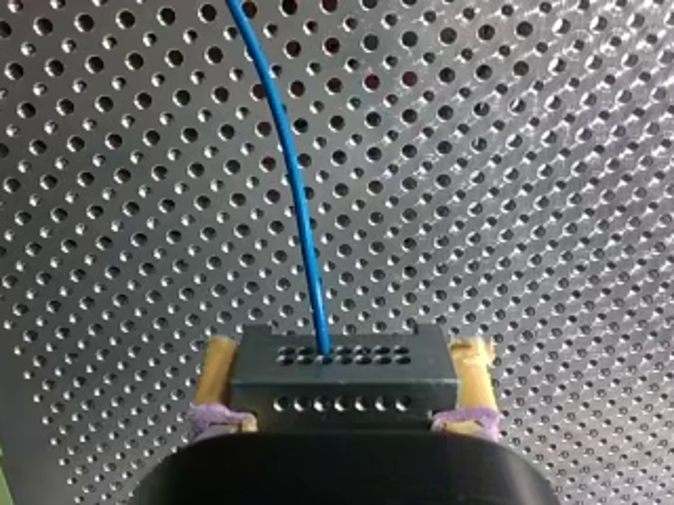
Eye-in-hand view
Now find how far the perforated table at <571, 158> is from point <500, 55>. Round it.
8cm.

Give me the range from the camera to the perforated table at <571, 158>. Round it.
38cm.

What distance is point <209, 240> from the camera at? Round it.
38cm.

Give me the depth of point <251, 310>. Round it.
41cm.

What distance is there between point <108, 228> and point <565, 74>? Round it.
27cm.

